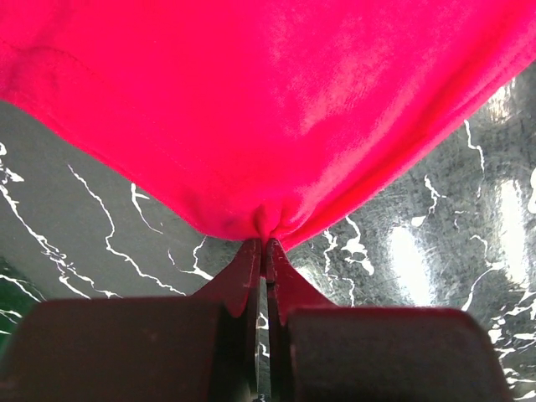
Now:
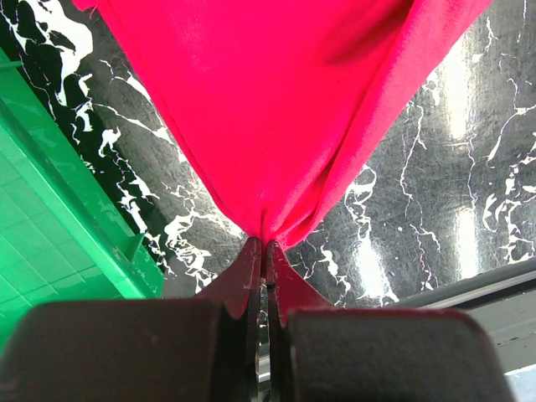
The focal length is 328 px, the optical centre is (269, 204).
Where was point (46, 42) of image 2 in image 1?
out of view
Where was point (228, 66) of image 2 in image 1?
hidden
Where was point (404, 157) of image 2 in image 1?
hidden
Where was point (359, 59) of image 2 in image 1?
hidden
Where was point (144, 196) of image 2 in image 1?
hidden
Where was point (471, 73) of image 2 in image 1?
[413, 237]
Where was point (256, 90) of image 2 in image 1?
hidden
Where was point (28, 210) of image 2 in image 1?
out of view
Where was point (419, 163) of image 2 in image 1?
hidden
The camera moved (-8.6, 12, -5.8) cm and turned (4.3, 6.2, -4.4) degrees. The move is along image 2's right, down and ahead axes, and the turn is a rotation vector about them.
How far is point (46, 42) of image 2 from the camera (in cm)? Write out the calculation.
In image 1: out of view, so can't triangulate
Depth by eye ~ 18.4 cm
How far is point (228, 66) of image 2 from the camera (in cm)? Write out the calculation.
In image 1: hidden, so can't triangulate
Depth by eye ~ 17.8 cm
